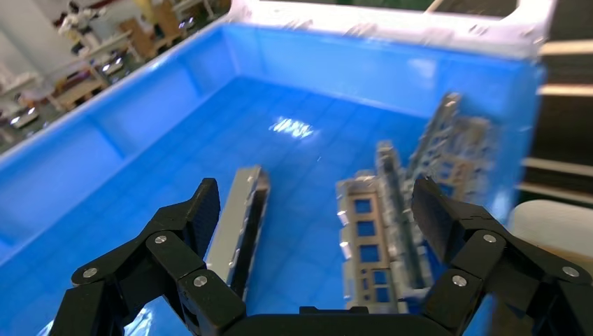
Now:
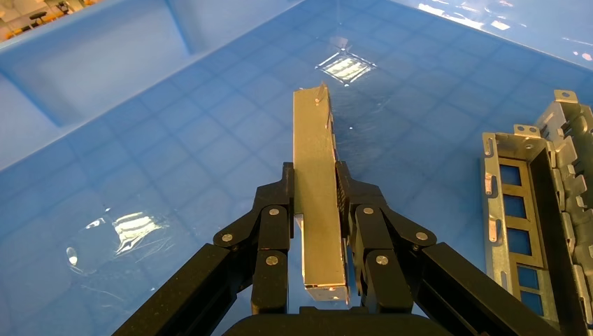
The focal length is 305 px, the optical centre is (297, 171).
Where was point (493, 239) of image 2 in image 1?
[346, 257]
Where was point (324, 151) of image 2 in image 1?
[225, 221]
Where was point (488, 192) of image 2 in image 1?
[343, 223]
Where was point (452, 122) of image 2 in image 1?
[327, 173]
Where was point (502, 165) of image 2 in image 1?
[357, 200]
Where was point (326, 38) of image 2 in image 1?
[232, 123]
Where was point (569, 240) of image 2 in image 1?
[392, 245]
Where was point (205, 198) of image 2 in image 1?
hidden
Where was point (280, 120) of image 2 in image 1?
hidden
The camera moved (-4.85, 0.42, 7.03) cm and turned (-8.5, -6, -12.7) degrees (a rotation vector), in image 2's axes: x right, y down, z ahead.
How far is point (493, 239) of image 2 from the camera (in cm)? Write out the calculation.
Same point in image 1: (346, 257)
Lens distortion: small
Corrected for the turn = (346, 257) rotated by (8.5, 6, 12.7) degrees = (362, 223)
Disparity in x = 362 - 493 = -131 px
Pixels from centre = 362 - 297 = 65 px
Depth = (focal length * move right - pixels from centre * move ahead) / disparity = (305 * (-4.85) - 65 * 7.03) / (-131) = (-1479.25 - 456.95) / (-131) = -1936.2 / (-131) = 14.8 cm
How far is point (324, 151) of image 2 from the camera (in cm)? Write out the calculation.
Same point in image 1: (225, 221)
Lens distortion: small
Corrected for the turn = (225, 221) rotated by (8.5, 6, 12.7) degrees = (254, 162)
Disparity in x = 254 - 324 = -70 px
Pixels from centre = 254 - 297 = -43 px
Depth = (focal length * move right - pixels from centre * move ahead) / disparity = (305 * (-4.85) - (-43) * 7.03) / (-70) = (-1479.25 - (-302.29)) / (-70) = -1176.96 / (-70) = 16.8 cm
